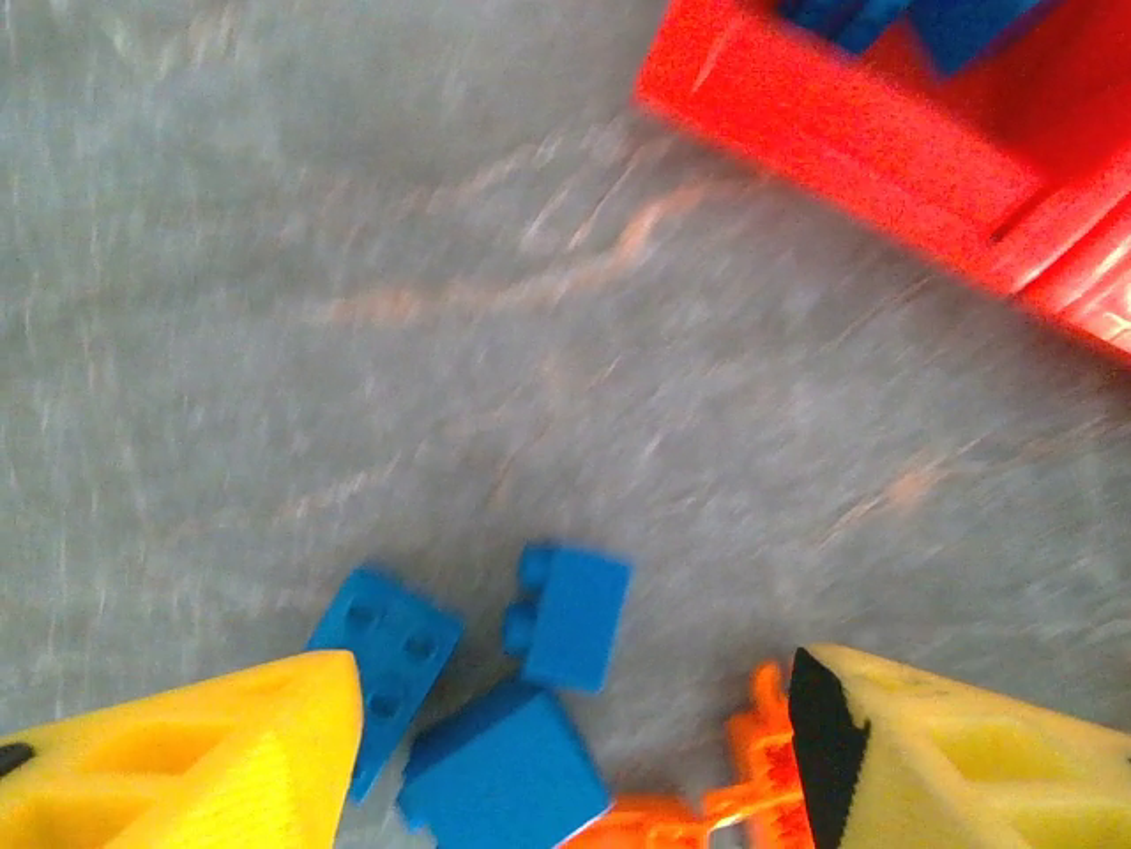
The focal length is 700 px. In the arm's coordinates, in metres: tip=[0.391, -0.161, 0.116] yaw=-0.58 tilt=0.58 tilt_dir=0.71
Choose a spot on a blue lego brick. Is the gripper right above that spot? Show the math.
Blue lego brick: pixel (402, 641)
Where the gripper would land: (510, 600)
Gap right in the picture ≈ -0.027 m
Gap up in the picture ≈ -0.008 m
Picture right, in the arm's axes = (cos(yaw), sin(yaw)) = (cos(-0.58), sin(-0.58)) = (0.836, -0.548)
Picture up, in the arm's axes = (-sin(yaw), cos(yaw)) = (0.548, 0.836)
Move = gap right × picture right + gap up × picture up = -0.027 × (0.836, -0.548) + (-0.008) × (0.548, 0.836) = (-0.027, 0.008) m
Target = tip + move = (0.391, -0.161) + (-0.027, 0.008) = (0.364, -0.153) m
Length of the move = √((-0.027)² + 0.008²) = 0.028 m
Lined up (within 0.02 m)? 0.028 ≥ 0.02, so no
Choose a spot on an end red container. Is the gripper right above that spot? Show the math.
End red container: pixel (995, 167)
Where the gripper would land: (510, 600)
Gap right in the picture ≈ 0.121 m
Gap up in the picture ≈ 0.107 m
Picture right, in the arm's axes = (cos(yaw), sin(yaw)) = (cos(-0.58), sin(-0.58)) = (0.836, -0.548)
Picture up, in the arm's axes = (-sin(yaw), cos(yaw)) = (0.548, 0.836)
Move = gap right × picture right + gap up × picture up = 0.121 × (0.836, -0.548) + 0.107 × (0.548, 0.836) = (0.160, 0.023) m
Target = tip + move = (0.391, -0.161) + (0.160, 0.023) = (0.551, -0.138) m
Length of the move = √(0.160² + 0.023²) = 0.162 m
Lined up (within 0.02 m)? 0.162 ≥ 0.02, so no
